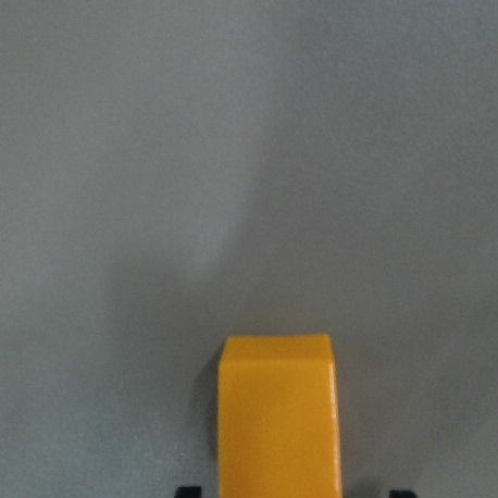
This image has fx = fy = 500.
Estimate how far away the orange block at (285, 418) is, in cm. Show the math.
Physical size ~ 3.3 cm
Edges: (215, 420), (338, 417)
Apparent size = sqrt((338 - 215)**2 + (420 - 417)**2) = 123 px
Distance = focal length * physical size / apparent size = 500 * 3.3 / 123 = 13.4 cm
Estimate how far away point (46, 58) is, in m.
0.142
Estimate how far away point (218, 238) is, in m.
0.151
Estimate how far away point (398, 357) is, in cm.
15.5
